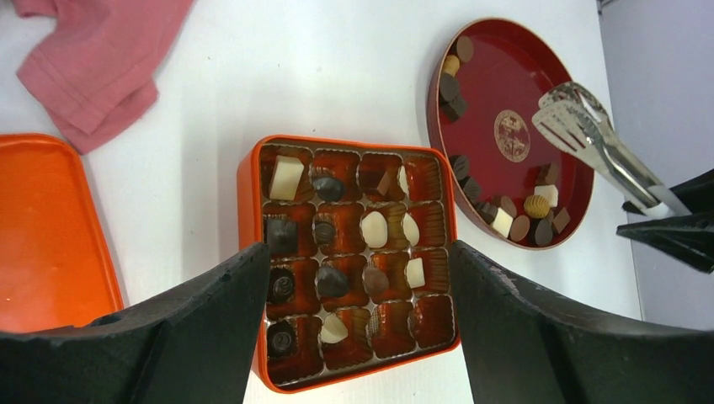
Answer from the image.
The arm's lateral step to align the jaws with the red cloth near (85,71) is 7.0 inches to the left.
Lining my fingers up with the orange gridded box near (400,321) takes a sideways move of 1.3 inches to the right.
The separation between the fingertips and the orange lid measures 8.4 inches.
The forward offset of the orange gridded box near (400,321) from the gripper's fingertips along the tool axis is 1.5 inches.
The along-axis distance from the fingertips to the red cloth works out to 5.3 inches.
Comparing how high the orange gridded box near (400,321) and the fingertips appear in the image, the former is lower.
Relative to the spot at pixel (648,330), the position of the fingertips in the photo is higher.
